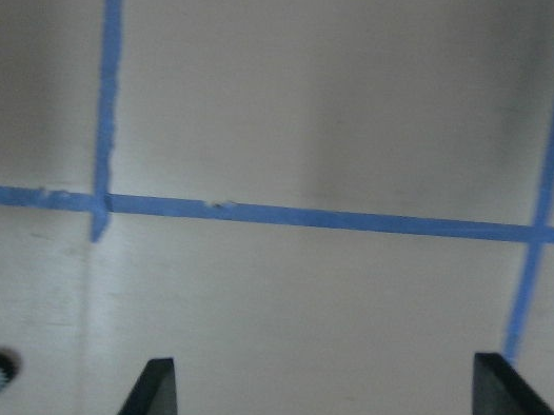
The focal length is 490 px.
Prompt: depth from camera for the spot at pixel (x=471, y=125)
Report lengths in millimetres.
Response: It's about 267 mm away.

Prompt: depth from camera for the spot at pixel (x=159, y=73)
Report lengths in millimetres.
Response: It's about 251 mm away.

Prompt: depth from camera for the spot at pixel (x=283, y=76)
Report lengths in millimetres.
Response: It's about 255 mm away.

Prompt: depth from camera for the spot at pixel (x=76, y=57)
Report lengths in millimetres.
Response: It's about 247 mm away.

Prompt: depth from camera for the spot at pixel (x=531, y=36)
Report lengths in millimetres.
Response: It's about 258 mm away.

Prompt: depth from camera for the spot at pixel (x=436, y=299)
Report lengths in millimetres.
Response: It's about 288 mm away.

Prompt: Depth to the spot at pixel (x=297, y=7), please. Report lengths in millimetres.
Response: Estimated at 248 mm.

